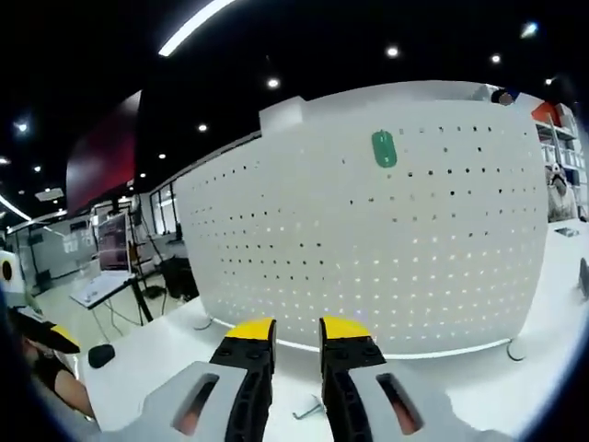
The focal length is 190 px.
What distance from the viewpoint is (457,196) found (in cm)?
16.7

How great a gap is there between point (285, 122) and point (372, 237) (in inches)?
108.77

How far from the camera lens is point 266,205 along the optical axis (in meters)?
0.29

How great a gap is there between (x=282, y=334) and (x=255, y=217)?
22.6 centimetres

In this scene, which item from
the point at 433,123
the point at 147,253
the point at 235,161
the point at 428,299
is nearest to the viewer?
the point at 433,123

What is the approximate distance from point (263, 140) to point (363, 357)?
0.28m

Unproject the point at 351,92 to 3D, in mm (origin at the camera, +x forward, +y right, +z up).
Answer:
(2275, 790, 1979)

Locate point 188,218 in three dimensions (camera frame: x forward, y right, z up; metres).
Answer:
(0.393, -0.247, 0.020)

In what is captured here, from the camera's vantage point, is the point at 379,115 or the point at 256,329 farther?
the point at 379,115

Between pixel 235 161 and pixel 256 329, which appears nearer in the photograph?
pixel 256 329

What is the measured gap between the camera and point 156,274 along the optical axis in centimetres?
349.8

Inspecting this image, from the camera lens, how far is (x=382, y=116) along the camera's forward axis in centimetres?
18.8

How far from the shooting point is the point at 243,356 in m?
0.06

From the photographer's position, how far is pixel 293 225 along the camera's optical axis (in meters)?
0.27

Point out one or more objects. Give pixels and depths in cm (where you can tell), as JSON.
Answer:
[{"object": "upright pegboard", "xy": [386, 239], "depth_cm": 21.8}, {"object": "white table", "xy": [147, 368]}]

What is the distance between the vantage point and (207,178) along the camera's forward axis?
33.7cm

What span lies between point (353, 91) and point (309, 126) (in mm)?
2864

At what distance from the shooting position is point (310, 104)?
2.56m
